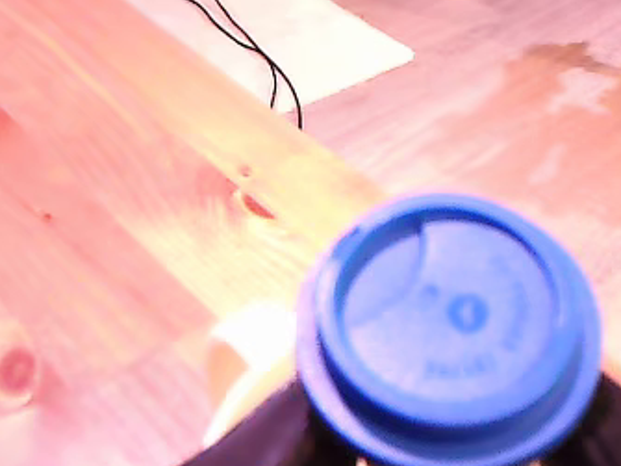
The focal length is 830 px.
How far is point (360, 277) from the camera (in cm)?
10.1
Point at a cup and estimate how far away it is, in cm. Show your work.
Position in the image: (451, 322)
Edges: (345, 237), (549, 450)
Apparent size = √((549 − 345)² + (450 − 237)²) = 295 px
Actual size ≈ 3.4 cm
Distance from the camera = focal length × actual size ÷ apparent size = 830 × 3.4 ÷ 295 = 9.6 cm
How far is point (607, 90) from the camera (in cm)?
175.2
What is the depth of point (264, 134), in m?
0.342
